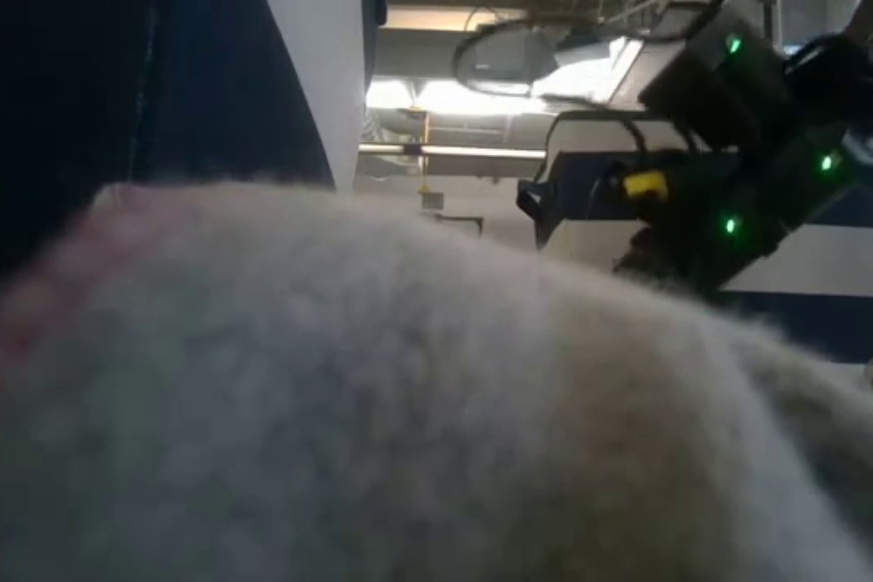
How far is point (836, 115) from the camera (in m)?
0.322
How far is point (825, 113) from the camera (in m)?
0.328
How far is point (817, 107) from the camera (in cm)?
33.2
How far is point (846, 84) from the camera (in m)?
0.310
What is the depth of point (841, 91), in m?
0.314
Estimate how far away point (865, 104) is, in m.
0.305
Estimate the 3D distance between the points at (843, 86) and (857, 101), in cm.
1.3
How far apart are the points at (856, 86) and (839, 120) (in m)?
0.022
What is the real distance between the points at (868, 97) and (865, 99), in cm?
0.3
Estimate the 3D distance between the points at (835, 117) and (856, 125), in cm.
1.2
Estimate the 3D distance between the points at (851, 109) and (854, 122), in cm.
0.9
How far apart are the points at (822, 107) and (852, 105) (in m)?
0.019
